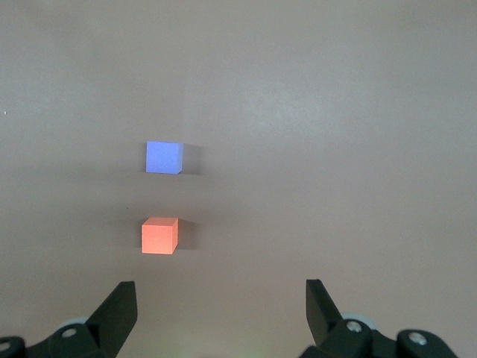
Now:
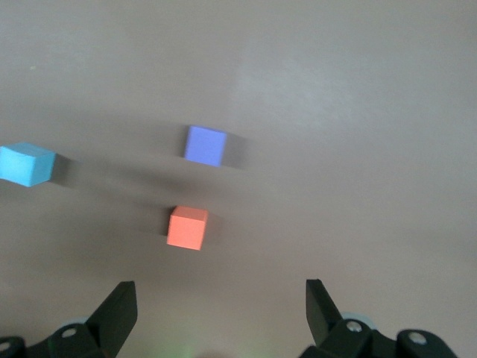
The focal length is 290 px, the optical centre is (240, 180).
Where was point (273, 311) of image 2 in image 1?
[256, 307]
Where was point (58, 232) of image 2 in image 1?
[44, 258]
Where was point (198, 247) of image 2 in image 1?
[171, 252]
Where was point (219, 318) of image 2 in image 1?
[205, 321]
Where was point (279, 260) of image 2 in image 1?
[252, 255]
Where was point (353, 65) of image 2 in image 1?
[284, 67]
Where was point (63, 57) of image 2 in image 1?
[31, 98]
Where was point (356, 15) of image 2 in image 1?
[278, 25]
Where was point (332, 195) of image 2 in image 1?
[289, 187]
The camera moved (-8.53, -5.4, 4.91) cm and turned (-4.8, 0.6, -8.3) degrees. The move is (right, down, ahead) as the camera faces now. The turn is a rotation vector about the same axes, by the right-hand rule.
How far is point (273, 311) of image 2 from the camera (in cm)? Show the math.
Same point in image 1: (256, 307)
Lens distortion: small
Corrected for the turn = (256, 307) rotated by (4.8, -0.6, 8.3) degrees = (236, 280)
Parallax in x = 236 − 273 = -37 px
Pixels from centre = 236 − 240 = -4 px
Depth = (focal length × move right − pixels from centre × move ahead) ÷ parallax = (290 × (-8.53) − (-4) × 4.91) ÷ (-37) = (-2473.7 − (-19.64)) ÷ (-37) = -2454.06 ÷ (-37) = 66.3 cm
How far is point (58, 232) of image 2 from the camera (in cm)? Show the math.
Same point in image 1: (44, 258)
Lens distortion: small
Corrected for the turn = (44, 258) rotated by (4.8, -0.6, 8.3) degrees = (35, 204)
Parallax in y = 204 − 232 = -28 px
Pixels from centre = 204 − 180 = 24 px
Depth = (focal length × move down − pixels from centre × move ahead) ÷ parallax = (290 × (-5.4) − 24 × 4.91) ÷ (-28) = (-1566 − 117.84) ÷ (-28) = -1683.84 ÷ (-28) = 60.1 cm
